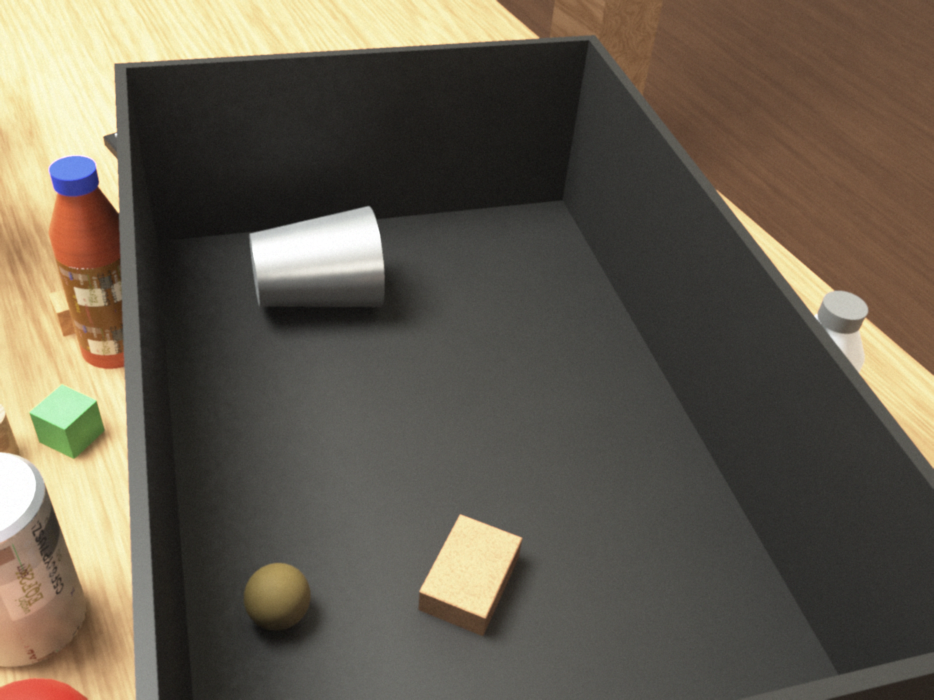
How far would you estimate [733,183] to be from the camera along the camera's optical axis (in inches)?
93.75

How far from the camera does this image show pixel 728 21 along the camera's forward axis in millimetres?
3057

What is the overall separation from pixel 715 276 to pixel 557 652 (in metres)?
0.279

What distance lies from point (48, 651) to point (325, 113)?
0.471 metres

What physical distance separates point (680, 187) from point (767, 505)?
9.31 inches

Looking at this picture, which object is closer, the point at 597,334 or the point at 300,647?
the point at 300,647

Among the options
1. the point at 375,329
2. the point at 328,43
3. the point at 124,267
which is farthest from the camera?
the point at 328,43

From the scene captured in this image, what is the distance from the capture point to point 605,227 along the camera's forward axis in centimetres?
86.5

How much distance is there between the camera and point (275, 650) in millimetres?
590

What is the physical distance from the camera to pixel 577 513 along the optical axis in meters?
0.682

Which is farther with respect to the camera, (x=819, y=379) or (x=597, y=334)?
(x=597, y=334)

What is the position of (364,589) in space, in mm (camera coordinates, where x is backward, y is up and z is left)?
(-626, -153, 65)

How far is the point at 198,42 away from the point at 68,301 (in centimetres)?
54.0

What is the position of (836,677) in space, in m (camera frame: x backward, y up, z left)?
(-0.418, -0.140, -0.158)

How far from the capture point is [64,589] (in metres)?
0.561

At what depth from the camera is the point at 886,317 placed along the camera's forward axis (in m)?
2.046

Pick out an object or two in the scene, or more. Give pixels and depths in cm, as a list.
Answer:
- cup (321,262): 76.2 cm
- bottle (89,259): 68.3 cm

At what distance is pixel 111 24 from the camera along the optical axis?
3.828 feet
